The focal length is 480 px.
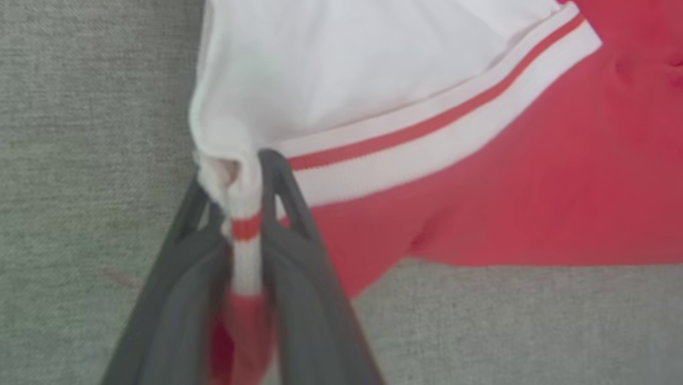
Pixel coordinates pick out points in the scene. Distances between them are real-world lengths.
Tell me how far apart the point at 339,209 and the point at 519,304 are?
0.087 meters

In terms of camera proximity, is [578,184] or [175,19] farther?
[578,184]

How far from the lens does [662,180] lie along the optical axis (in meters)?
0.200

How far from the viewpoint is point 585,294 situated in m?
0.197

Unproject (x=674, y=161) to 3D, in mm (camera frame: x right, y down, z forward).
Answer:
(129, -13, 202)

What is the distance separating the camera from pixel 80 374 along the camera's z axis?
0.125 m

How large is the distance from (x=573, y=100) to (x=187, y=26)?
139 millimetres

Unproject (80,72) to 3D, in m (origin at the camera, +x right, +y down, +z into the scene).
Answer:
(-0.073, -0.033, 0.121)

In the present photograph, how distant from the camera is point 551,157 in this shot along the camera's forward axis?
177 mm

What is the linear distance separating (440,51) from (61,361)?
138mm

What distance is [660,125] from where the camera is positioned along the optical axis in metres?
0.199

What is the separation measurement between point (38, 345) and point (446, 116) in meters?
0.132

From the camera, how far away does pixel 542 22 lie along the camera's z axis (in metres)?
0.170

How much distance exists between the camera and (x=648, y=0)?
0.669 feet

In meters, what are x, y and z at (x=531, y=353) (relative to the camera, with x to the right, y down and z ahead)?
(0.067, 0.057, 0.189)

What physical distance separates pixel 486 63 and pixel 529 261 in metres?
0.073

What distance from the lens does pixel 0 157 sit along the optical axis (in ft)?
0.372

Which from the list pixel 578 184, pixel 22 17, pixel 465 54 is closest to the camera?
pixel 22 17

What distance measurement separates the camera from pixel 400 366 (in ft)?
0.547

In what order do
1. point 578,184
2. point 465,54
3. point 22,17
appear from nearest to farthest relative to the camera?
point 22,17
point 465,54
point 578,184

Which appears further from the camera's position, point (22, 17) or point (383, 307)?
point (383, 307)

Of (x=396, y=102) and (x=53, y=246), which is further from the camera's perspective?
(x=396, y=102)

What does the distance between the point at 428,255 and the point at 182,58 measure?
101mm
